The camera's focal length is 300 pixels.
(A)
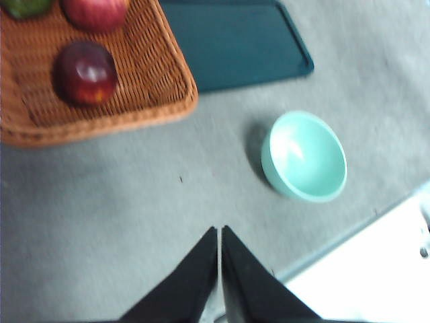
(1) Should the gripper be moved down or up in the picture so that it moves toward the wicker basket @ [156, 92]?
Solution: up
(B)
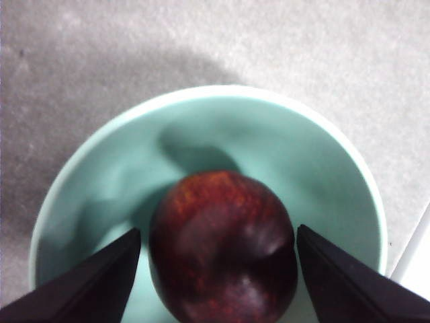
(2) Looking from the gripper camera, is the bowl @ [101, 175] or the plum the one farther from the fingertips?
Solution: bowl
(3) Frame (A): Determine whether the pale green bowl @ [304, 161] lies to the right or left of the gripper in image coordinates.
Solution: right
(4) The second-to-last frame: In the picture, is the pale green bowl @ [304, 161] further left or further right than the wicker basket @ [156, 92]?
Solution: right
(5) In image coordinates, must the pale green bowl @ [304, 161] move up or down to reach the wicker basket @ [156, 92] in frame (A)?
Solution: up
